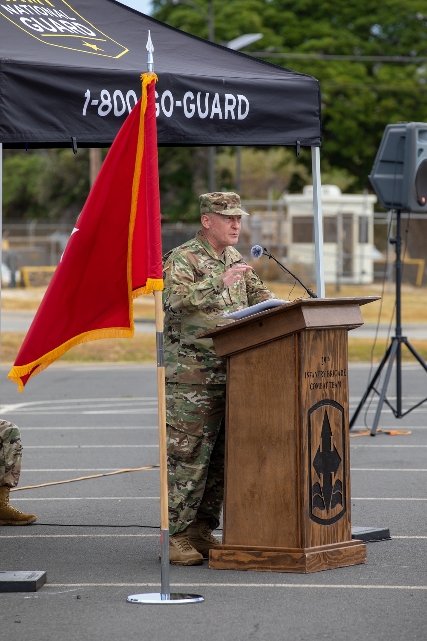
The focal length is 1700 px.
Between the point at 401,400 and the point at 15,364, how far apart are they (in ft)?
32.8

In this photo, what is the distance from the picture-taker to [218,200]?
31.8ft

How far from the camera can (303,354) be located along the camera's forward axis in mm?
8961

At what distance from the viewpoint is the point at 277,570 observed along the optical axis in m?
9.10

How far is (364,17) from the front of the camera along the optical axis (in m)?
68.1

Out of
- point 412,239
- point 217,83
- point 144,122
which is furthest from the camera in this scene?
point 412,239

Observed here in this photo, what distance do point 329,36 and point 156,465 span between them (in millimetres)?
52968

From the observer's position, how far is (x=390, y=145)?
17.5m

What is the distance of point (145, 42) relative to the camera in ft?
37.1

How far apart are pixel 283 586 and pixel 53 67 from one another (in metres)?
3.05

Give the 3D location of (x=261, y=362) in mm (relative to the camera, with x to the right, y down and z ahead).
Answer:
(260, 226, 9227)

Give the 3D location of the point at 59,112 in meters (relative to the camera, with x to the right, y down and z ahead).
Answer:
(-0.84, -1.14, 9.36)

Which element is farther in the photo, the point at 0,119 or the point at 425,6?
the point at 425,6

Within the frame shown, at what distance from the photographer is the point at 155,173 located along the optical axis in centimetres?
866

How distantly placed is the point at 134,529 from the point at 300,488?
8.20 ft

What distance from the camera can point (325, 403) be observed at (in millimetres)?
9273

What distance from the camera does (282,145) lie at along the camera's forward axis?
11.2 m

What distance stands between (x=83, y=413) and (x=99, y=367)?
9812 millimetres

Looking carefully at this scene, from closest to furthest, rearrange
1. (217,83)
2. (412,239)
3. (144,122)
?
(144,122)
(217,83)
(412,239)

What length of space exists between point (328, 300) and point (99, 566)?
1997mm

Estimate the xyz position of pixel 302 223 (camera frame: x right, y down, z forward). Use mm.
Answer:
(3210, -3470, 61094)
